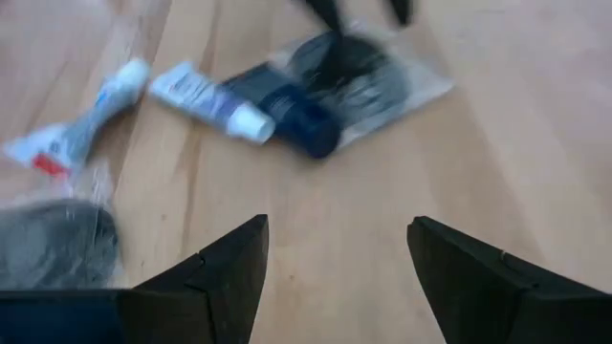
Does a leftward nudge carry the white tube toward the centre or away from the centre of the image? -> Away from the centre.
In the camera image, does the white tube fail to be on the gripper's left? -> No.
